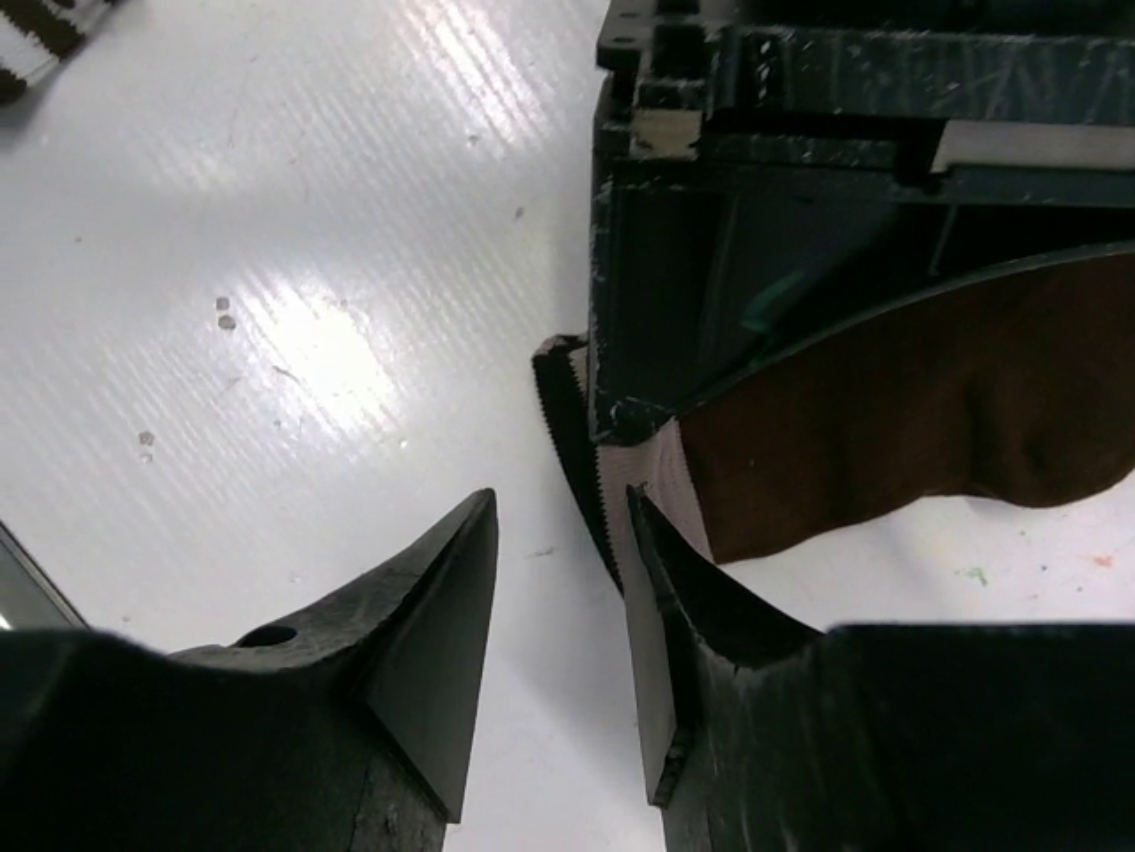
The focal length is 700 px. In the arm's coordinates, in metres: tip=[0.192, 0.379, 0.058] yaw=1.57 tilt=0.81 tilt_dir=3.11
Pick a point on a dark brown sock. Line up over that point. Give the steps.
Dark brown sock: pixel (990, 389)
Spot straight below the gripper: (558, 477)
Error right in the picture ≈ 0.120 m
Error up in the picture ≈ 0.026 m
Picture right, in the arm's axes = (cos(yaw), sin(yaw)) = (cos(1.57), sin(1.57)) = (0.001, 1.000)
Picture up, in the arm's axes = (-sin(yaw), cos(yaw)) = (-1.000, 0.001)
Move = error right × picture right + error up × picture up = 0.120 × (0.001, 1.000) + 0.026 × (-1.000, 0.001) = (-0.026, 0.120) m
New position = tip + move = (0.192, 0.379) + (-0.026, 0.120) = (0.166, 0.499) m
Distance to move = √((-0.026)² + 0.120²) = 0.123 m
Lined up before moving (within 0.02 m)? 0.123 ≥ 0.02, so no
